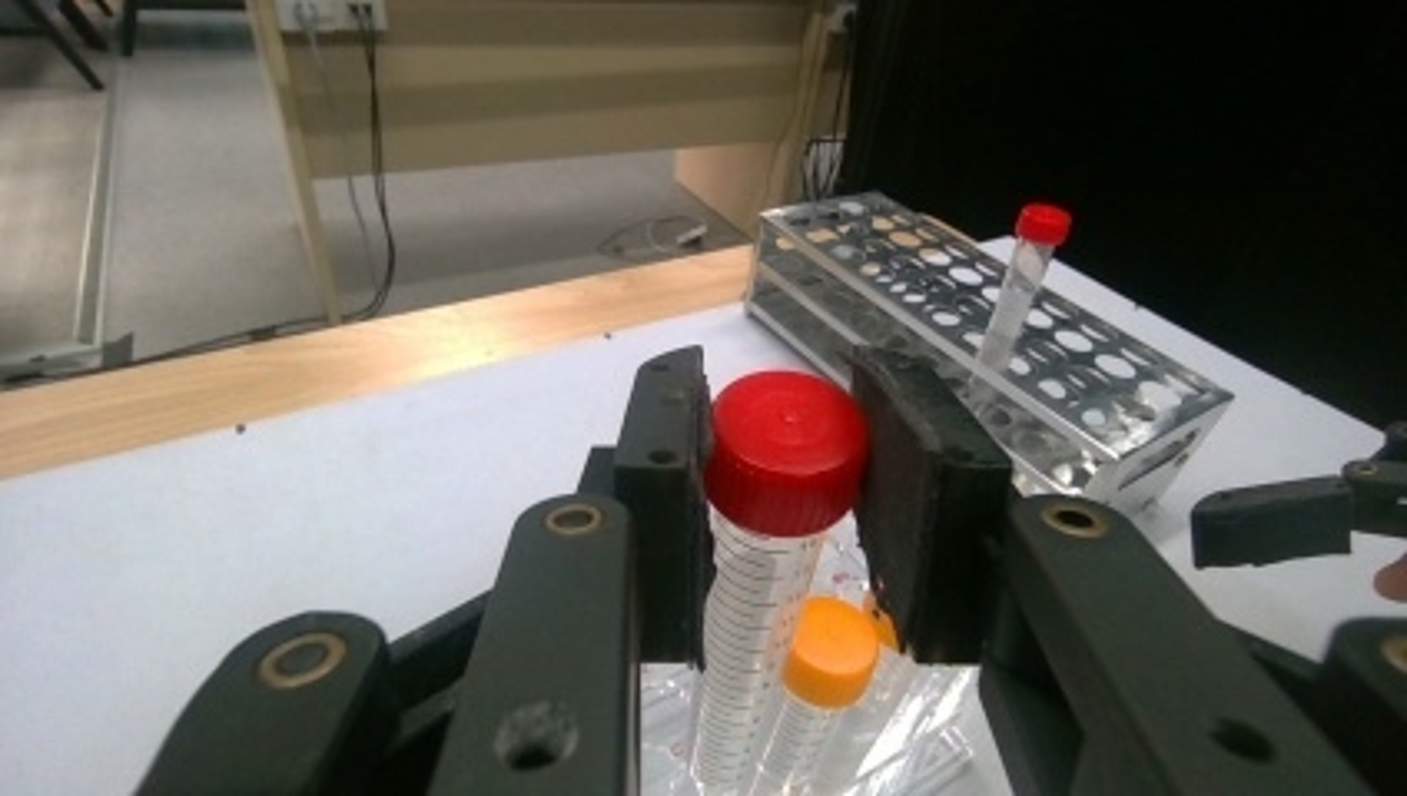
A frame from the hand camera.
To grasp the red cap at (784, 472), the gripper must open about 2cm.
